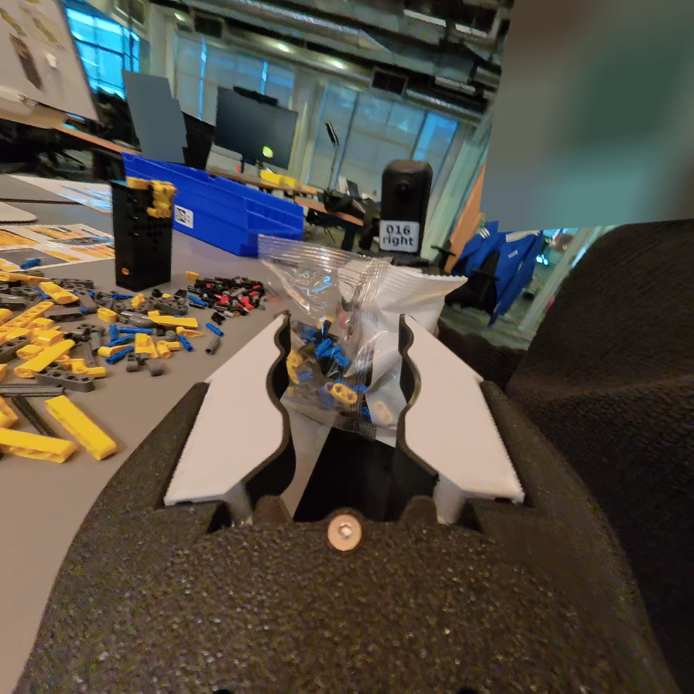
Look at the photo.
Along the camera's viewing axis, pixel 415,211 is 0.275 meters out.
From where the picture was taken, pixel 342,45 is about 4.412 meters away.
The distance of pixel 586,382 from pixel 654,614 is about 0.123 meters.
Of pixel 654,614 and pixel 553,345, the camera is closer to pixel 654,614.
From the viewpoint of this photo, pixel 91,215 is 0.498 meters away.
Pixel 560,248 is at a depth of 3.970 meters.
